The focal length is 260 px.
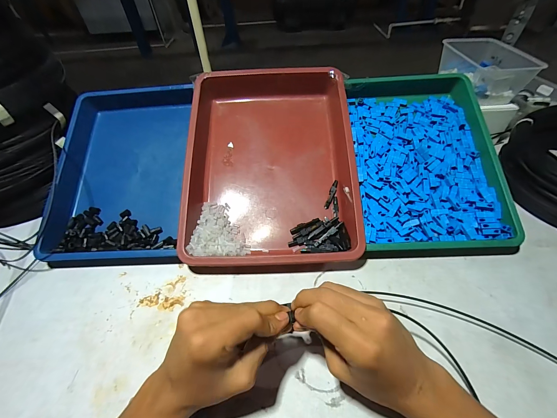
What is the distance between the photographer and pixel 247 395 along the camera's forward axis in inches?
11.02

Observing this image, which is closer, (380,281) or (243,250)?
(380,281)

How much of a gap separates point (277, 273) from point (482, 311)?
0.270m

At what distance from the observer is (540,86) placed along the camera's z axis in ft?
1.907

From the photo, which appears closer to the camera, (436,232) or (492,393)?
(492,393)

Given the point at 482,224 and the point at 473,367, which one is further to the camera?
the point at 482,224

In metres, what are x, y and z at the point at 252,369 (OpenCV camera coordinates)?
(-0.022, 0.133, 0.211)

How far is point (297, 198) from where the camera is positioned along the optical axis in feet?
1.435

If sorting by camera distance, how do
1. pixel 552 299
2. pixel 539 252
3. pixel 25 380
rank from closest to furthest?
pixel 25 380 < pixel 552 299 < pixel 539 252

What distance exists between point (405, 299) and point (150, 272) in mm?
371

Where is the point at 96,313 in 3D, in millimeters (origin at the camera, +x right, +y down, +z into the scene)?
(-250, 143, 351)

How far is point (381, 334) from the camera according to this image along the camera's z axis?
188 millimetres

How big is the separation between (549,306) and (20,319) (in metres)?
0.697

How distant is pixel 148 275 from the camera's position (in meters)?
0.387

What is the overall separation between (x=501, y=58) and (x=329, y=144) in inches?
16.86

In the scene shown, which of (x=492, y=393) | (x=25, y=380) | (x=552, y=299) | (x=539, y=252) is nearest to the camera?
(x=492, y=393)

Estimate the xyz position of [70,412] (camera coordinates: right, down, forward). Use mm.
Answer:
(-225, 220, 276)

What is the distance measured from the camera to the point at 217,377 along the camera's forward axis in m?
0.200

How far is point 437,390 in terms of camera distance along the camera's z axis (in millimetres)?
204

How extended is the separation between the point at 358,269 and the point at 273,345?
16.1cm

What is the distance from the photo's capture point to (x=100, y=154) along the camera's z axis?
0.482 metres

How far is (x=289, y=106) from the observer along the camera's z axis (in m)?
0.495

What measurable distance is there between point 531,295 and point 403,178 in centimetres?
22.5
